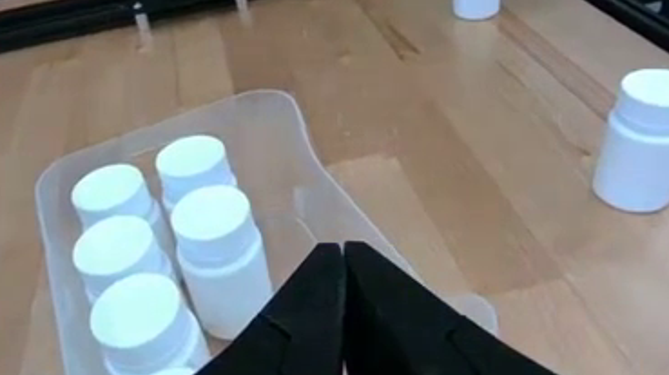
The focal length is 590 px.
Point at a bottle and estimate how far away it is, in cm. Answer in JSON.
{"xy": [651, 129], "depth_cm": 29.2}
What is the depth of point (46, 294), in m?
0.340
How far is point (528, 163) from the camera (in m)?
0.368
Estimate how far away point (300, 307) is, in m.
0.077
